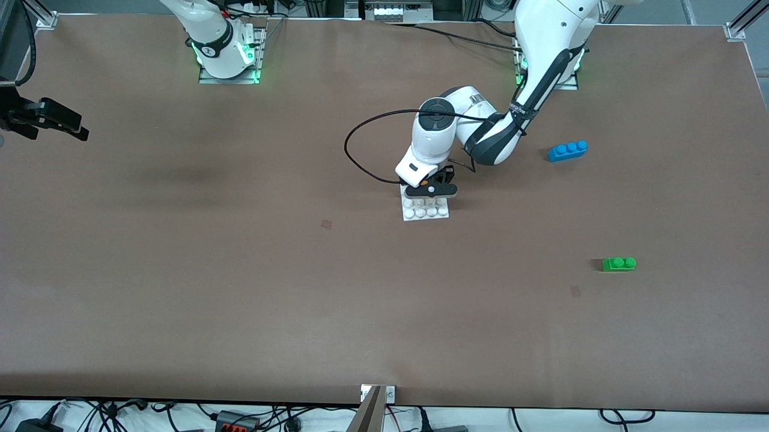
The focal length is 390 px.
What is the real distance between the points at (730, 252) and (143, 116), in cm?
176.5
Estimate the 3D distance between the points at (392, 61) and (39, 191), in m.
1.13
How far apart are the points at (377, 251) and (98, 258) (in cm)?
76.7
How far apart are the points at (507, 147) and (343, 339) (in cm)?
62.0
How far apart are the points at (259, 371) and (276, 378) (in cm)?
4.7
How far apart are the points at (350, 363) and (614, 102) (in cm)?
112.2
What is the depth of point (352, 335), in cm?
101.3
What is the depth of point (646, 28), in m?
1.34
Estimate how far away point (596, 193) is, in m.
1.14
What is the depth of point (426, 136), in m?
0.76
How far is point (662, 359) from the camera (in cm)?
99.2
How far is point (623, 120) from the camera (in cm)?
121.4
